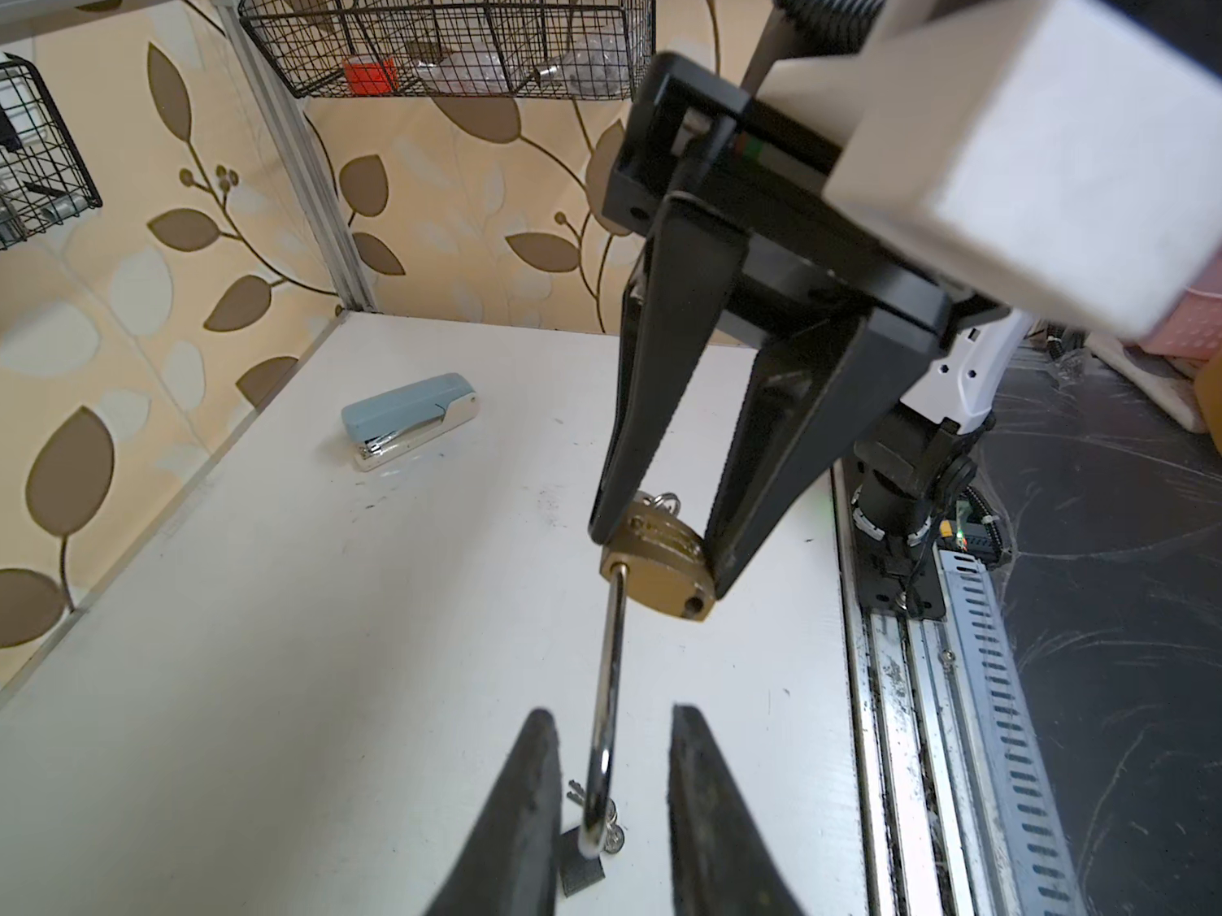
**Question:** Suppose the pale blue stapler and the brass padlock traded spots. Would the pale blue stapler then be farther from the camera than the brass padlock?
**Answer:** no

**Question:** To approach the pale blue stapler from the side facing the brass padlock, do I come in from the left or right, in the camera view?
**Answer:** right

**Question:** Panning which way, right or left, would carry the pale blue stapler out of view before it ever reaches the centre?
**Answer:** right

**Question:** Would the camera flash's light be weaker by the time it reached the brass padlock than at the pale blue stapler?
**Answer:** no

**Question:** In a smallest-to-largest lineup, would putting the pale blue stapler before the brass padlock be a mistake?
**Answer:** yes

